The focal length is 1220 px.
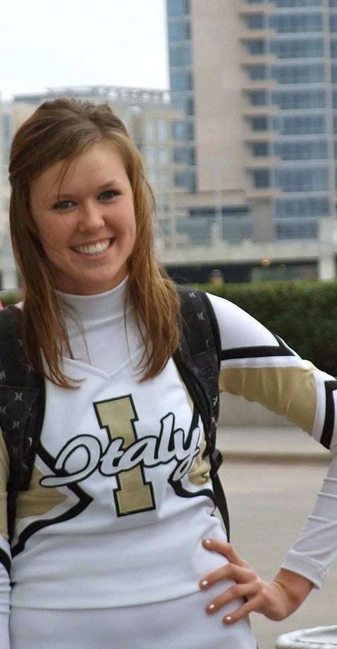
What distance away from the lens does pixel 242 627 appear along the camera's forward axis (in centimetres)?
185

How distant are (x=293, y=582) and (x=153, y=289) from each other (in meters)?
0.56

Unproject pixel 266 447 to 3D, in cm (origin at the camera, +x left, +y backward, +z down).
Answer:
(-104, -1296, 131)

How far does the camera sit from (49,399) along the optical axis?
1.81 m

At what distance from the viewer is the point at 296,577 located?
2055 millimetres

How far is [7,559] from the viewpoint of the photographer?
5.84 ft

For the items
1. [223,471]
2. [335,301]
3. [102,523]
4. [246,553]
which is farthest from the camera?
[335,301]

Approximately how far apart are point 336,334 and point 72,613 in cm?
1359

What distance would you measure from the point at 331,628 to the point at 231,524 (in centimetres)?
726

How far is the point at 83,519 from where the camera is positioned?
5.77ft

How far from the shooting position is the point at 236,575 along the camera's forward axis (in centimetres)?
186

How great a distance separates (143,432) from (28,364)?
0.20 m

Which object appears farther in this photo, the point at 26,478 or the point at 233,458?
the point at 233,458

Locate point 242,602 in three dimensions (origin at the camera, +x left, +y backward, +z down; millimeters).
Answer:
(-113, -1871, 426)

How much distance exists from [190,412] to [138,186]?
1.25 feet

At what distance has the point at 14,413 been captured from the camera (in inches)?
69.9

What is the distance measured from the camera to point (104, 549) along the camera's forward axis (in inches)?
69.3

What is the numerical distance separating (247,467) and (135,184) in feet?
34.7

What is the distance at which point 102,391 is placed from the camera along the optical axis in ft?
5.97

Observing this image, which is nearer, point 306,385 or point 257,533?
point 306,385

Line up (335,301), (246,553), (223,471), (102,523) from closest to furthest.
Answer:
(102,523)
(246,553)
(223,471)
(335,301)

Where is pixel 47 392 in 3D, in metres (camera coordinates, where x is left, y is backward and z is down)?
(0.18, -1.81, 0.10)

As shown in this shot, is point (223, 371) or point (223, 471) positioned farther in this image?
point (223, 471)
